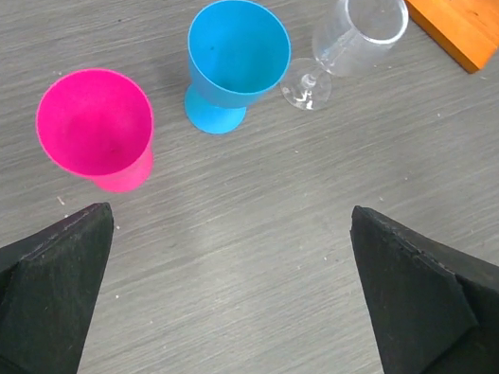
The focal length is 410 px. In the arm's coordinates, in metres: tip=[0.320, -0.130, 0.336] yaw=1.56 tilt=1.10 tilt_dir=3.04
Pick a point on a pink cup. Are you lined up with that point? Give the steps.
Pink cup: pixel (94, 110)
Where the gripper would land if lowered straight down: (184, 238)
Offset right in the picture ≈ -0.089 m
Offset up in the picture ≈ 0.109 m
Picture right, in the arm's axes = (cos(yaw), sin(yaw)) = (cos(1.56), sin(1.56)) = (0.011, 1.000)
Picture up, in the arm's axes = (-sin(yaw), cos(yaw)) = (-1.000, 0.011)
Move = offset right × picture right + offset up × picture up = -0.089 × (0.011, 1.000) + 0.109 × (-1.000, 0.011) = (-0.110, -0.088) m
Goal = tip + move = (0.320, -0.130) + (-0.110, -0.088) = (0.210, -0.218) m
Distance to move = √((-0.110)² + (-0.088)²) = 0.141 m
Lined up (within 0.02 m)? 0.141 ≥ 0.02, so no
